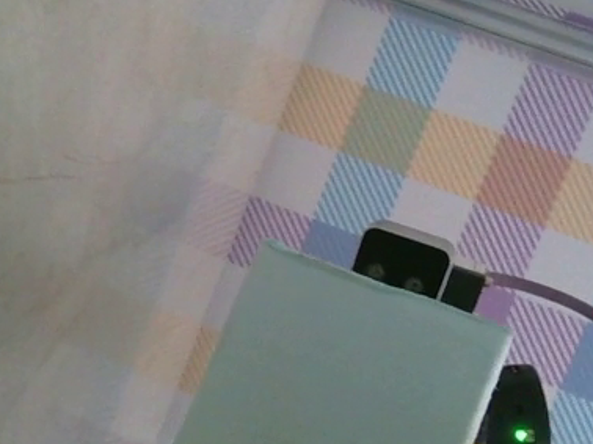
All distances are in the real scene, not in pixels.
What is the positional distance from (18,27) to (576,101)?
2.507 ft

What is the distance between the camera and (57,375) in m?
0.256

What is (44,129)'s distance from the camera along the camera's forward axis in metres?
0.170

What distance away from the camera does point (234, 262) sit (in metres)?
0.782

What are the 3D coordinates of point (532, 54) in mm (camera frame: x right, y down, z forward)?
(283, -201, 786)

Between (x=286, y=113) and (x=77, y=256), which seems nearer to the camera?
(x=77, y=256)

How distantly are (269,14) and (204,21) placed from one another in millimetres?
152

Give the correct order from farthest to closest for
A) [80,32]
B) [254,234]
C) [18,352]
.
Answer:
[254,234] → [18,352] → [80,32]

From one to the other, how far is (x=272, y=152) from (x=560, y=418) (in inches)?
18.95

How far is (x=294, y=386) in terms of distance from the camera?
95 millimetres

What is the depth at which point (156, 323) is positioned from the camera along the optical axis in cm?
43.5

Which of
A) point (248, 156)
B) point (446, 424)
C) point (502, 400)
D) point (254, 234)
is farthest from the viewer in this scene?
point (254, 234)

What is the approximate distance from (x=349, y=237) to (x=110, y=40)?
60.6 cm

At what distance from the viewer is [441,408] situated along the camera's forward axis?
94mm

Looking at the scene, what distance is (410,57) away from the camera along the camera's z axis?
0.789m

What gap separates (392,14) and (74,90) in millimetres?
672

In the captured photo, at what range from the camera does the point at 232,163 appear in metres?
0.503

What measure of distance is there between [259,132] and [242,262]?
237 millimetres

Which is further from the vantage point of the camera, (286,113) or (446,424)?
(286,113)

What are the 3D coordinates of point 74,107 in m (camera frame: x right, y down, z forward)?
(-0.067, -0.035, 0.184)

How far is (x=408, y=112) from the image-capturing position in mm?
787

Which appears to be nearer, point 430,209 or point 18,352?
point 18,352

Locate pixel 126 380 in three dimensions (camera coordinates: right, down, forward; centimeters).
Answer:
(-11.4, 10.7, 40.0)
